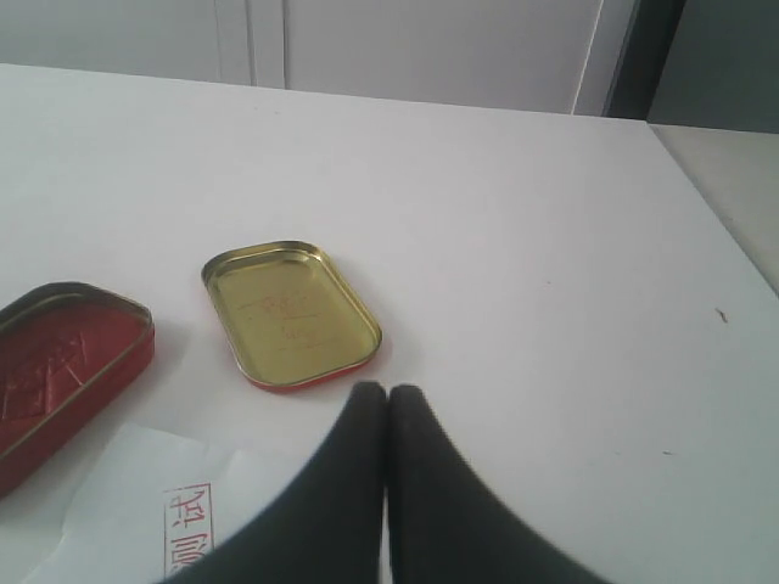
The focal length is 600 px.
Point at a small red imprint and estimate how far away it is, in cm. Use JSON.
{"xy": [186, 529], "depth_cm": 27.6}
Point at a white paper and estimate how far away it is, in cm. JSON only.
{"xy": [123, 499], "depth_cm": 28.8}
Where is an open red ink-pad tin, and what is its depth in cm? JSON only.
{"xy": [61, 366], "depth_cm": 33.6}
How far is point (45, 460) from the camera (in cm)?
29.3
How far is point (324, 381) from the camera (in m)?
0.353
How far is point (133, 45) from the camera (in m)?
0.808
